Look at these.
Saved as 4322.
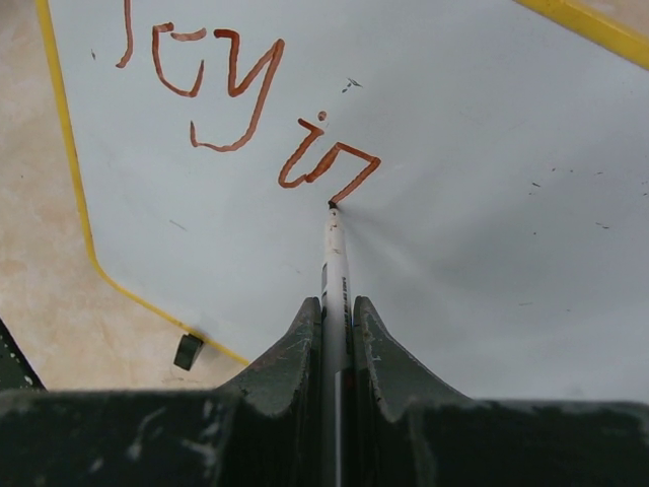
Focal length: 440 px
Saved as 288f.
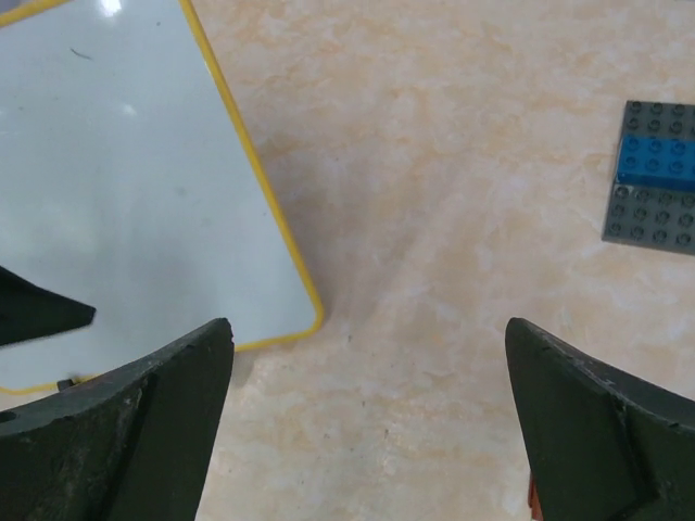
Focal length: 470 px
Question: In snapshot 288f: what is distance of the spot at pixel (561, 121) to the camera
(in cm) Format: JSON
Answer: {"value_cm": 40.8}

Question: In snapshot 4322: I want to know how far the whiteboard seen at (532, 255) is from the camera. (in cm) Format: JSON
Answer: {"value_cm": 16.4}

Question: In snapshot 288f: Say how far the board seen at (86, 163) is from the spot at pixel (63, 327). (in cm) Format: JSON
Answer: {"value_cm": 16.4}

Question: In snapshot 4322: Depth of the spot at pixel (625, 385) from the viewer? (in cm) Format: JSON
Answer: {"value_cm": 17.8}

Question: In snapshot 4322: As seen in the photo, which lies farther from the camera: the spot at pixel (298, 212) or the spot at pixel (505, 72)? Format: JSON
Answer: {"value": "spot at pixel (298, 212)"}

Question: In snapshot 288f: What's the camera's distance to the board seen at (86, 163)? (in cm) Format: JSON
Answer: {"value_cm": 34.2}

